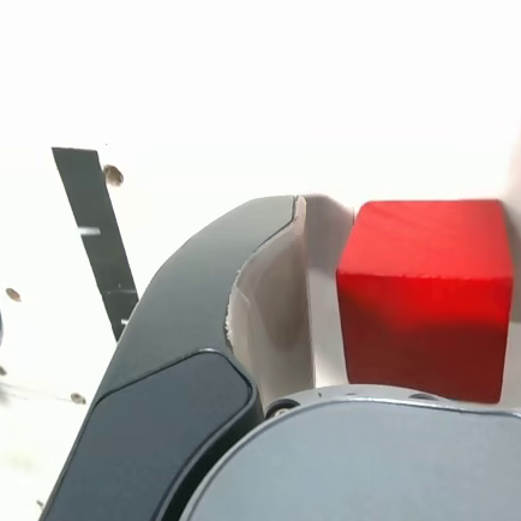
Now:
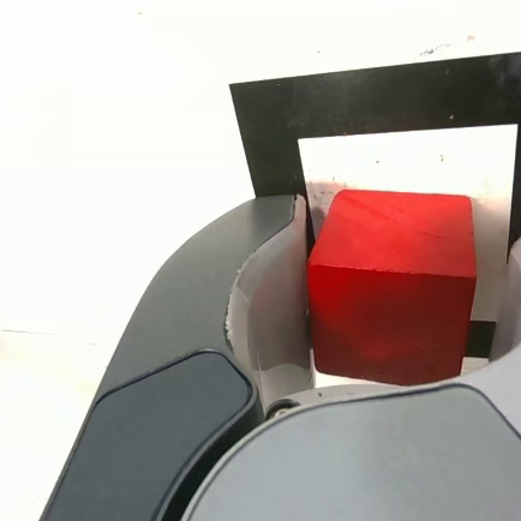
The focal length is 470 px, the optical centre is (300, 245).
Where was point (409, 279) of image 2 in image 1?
moved
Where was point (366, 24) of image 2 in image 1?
out of view
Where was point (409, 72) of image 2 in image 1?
out of view
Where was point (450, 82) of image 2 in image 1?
out of view
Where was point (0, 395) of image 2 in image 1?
hidden
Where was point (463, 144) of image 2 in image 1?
out of view
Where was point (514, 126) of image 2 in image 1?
out of view
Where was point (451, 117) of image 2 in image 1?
out of view
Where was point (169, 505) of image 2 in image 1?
on the gripper
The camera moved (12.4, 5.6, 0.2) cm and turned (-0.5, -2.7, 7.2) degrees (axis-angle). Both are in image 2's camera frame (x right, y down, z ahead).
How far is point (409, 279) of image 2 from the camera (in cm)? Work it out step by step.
Same point in image 1: it moved, so can't triangulate
Depth ≈ 10.9 cm
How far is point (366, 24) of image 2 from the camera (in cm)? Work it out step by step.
Same point in image 1: out of view, so can't triangulate
Depth ≈ 11.9 cm
